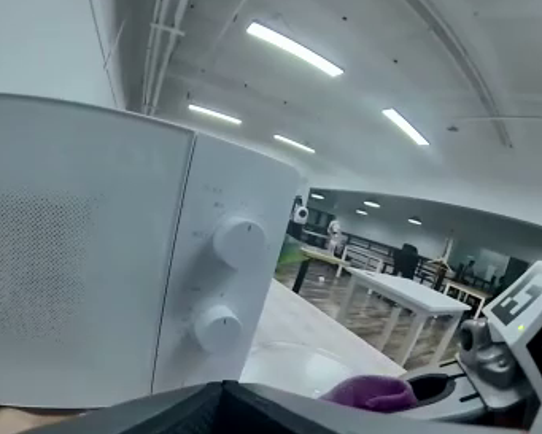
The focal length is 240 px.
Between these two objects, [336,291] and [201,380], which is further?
[336,291]

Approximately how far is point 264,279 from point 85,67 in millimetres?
2169

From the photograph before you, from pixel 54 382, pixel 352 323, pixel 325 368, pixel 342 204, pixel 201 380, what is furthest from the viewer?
pixel 342 204

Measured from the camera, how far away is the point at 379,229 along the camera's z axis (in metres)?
5.531

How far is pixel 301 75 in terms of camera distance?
4.307m

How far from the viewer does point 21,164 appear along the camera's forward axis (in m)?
0.095

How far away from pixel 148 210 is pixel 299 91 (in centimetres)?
536.2

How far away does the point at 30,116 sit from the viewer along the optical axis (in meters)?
0.096

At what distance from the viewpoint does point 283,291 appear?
0.708 m

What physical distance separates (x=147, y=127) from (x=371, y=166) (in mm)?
6008

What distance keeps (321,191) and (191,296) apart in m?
6.155

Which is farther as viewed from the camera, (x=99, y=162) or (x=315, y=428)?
(x=99, y=162)

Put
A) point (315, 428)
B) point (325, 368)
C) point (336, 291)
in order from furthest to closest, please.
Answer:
point (336, 291) → point (325, 368) → point (315, 428)

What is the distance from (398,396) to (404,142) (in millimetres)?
5862

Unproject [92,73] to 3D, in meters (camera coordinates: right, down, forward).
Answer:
(-1.424, -1.326, 1.627)

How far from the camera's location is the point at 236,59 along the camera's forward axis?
164.28 inches

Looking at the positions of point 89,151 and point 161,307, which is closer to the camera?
point 89,151

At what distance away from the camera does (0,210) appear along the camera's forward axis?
8.9 centimetres

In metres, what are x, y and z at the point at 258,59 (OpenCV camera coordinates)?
(-0.122, -2.810, 4.089)

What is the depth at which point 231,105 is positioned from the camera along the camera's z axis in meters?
5.430

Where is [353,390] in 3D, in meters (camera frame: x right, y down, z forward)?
(0.070, 0.127, 0.154)

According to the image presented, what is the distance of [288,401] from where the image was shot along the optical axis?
0.075 meters

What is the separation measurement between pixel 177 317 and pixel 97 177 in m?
0.118
